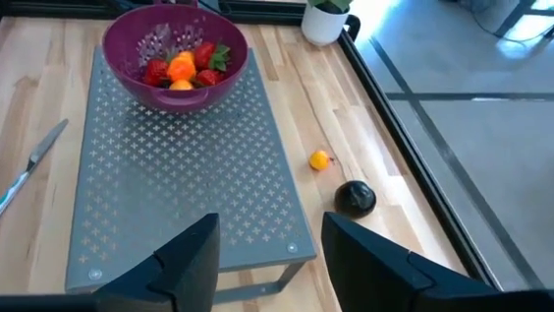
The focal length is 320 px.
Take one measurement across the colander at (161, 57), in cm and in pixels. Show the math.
Real size ≈ 14.6 cm
Edges: (106, 59), (247, 56)
Size in the image = √((247 - 106)² + (59 - 56)²) = 141 px
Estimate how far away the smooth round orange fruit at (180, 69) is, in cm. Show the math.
Real size ≈ 3.0 cm
Edges: (167, 69), (194, 69)
Size in the image = 194 - 167 = 27 px
Distance from the camera = focal length · real size / size in the image = 320 · 3.0 / 27 = 35.6 cm
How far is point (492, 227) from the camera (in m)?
1.607
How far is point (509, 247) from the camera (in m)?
1.553
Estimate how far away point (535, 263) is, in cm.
152.3
